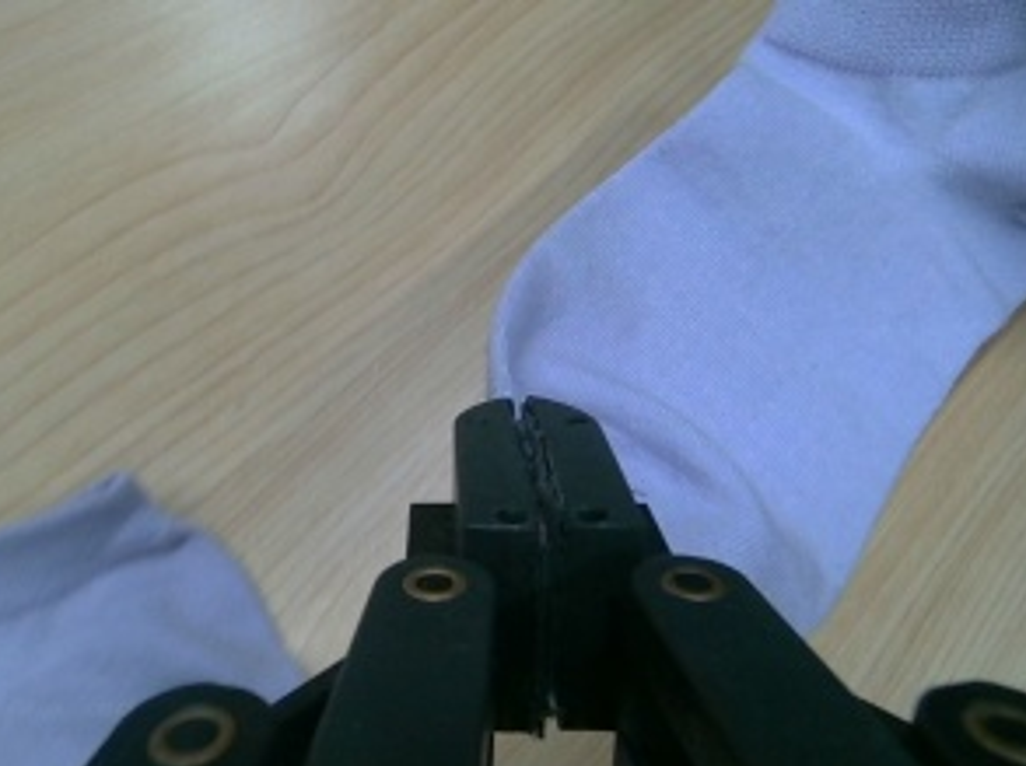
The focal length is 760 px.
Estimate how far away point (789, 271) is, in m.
0.16
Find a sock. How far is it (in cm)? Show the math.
Location: (856, 271)
Edges: (681, 123), (965, 362)
Apparent size = √((965 − 681)² + (362 − 123)²) = 371 px
Actual size ≈ 8.4 cm
Depth = focal length × actual size / apparent size = 760 × 8.4 / 371 = 17.2 cm
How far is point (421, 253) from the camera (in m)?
0.19
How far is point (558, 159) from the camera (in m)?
0.21
